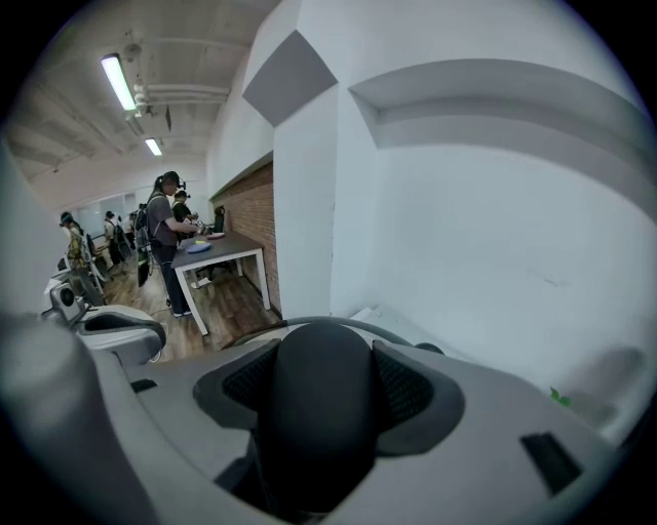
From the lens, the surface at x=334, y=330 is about 106 mm away.
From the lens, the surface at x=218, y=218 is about 2158 mm away.
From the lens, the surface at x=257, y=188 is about 1196 mm away.
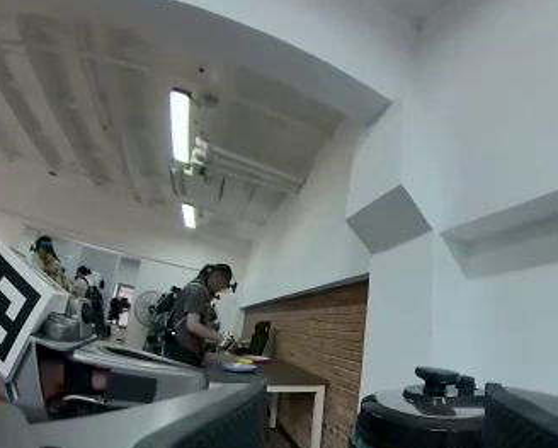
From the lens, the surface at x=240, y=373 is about 1549 mm away.
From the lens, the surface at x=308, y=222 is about 2410 mm away.
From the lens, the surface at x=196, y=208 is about 4631 mm away.
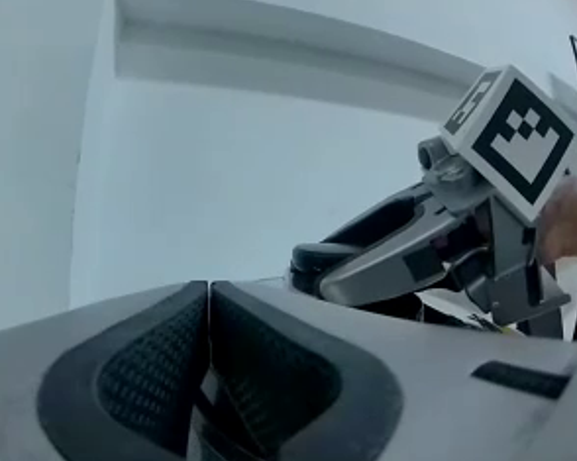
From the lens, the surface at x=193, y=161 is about 625 mm away.
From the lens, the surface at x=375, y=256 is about 194 mm away.
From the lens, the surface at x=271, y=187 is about 714 mm away.
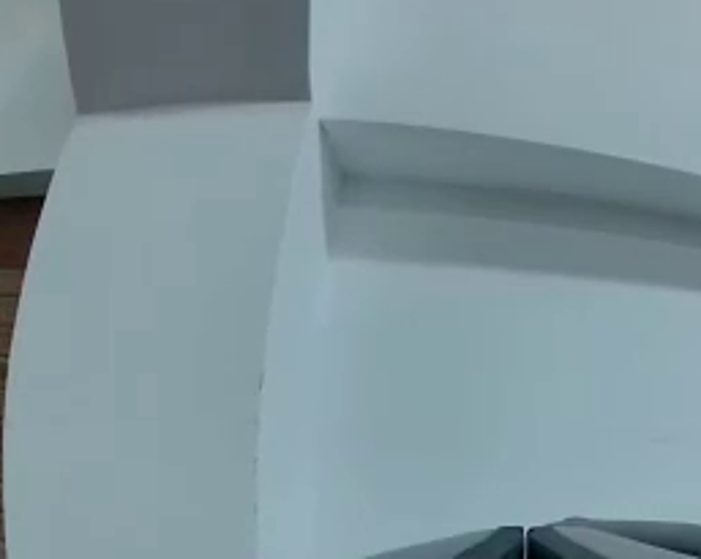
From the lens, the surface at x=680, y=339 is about 556 mm away.
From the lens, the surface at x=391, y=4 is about 636 mm away.
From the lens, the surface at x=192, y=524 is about 432 mm away.
